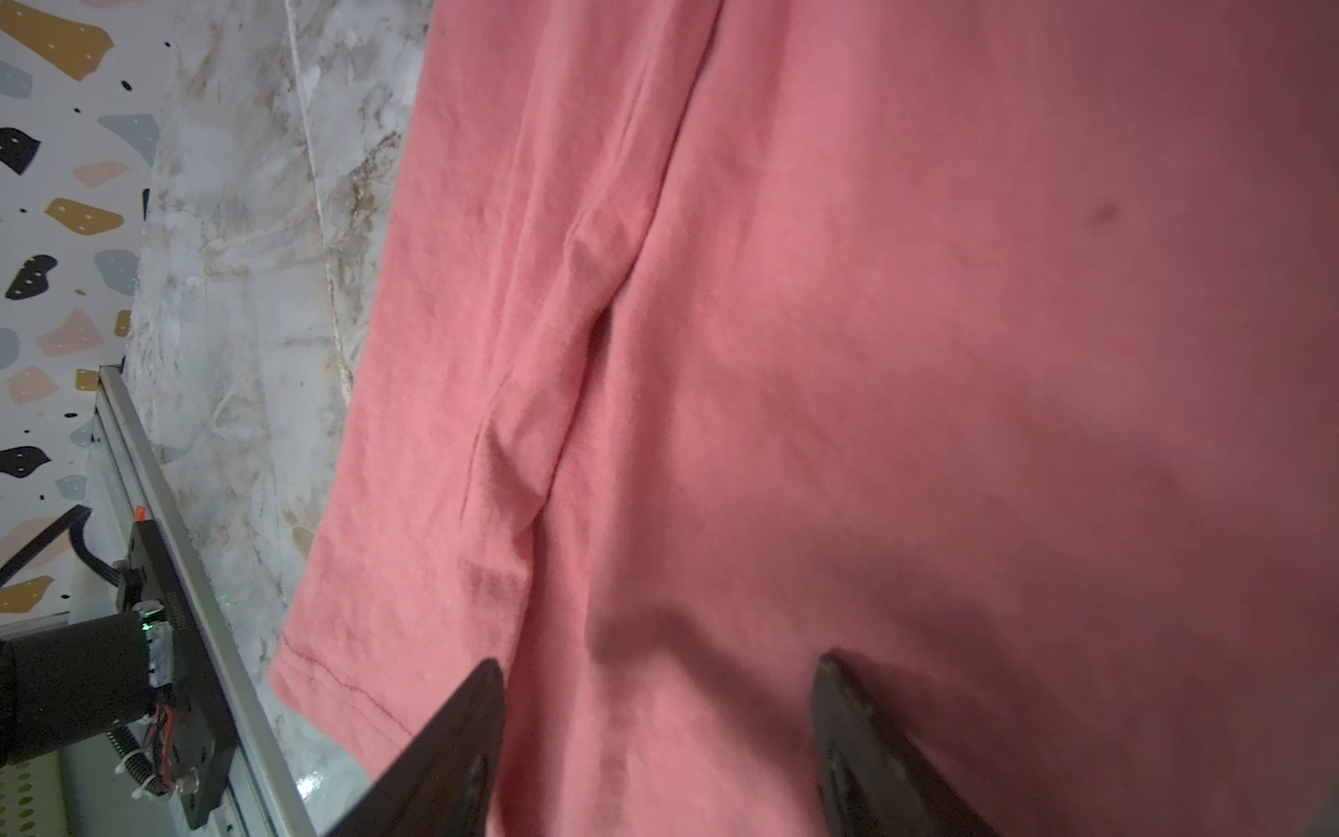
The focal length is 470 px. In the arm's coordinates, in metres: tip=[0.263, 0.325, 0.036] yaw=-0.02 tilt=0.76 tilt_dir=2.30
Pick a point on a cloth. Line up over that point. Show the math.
Cloth: at (853, 344)
Where the gripper would land: (686, 656)
Error right in the picture ≈ 0.037 m
Error up in the picture ≈ 0.062 m
Picture right, in the arm's axes = (cos(yaw), sin(yaw)) = (cos(-0.02), sin(-0.02)) = (1.000, -0.020)
Picture up, in the arm's axes = (-sin(yaw), cos(yaw)) = (0.020, 1.000)
Move = error right × picture right + error up × picture up = 0.037 × (1.000, -0.020) + 0.062 × (0.020, 1.000) = (0.038, 0.061) m
Goal = tip + move = (0.263, 0.325) + (0.038, 0.061) = (0.301, 0.386) m
Distance to move = √(0.038² + 0.061²) = 0.072 m
Lined up already (within 0.02 m)? 0.072 ≥ 0.02, so no
